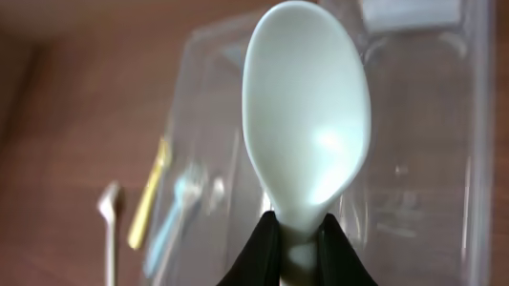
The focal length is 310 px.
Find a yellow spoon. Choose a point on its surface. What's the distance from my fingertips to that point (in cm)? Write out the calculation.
Where the fingertips would meet: pixel (298, 226), depth ≈ 9.5 cm
Yellow spoon: pixel (164, 155), depth ≈ 45.9 cm
Ahead = object depth − fingertip depth = 45.9 − 9.5 = 36.4 cm
Right of the fingertips ≈ -19.9 cm
Down from the fingertips ≈ 2.9 cm
Distance = √(ahead² + right² + down²) = √(36.4² + (-19.9)² + 2.9²) = 41.6 cm
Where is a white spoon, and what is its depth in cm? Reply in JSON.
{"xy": [305, 84], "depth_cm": 10.8}
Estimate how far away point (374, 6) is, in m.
0.309
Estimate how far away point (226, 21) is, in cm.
49.0
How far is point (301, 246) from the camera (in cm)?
8.4
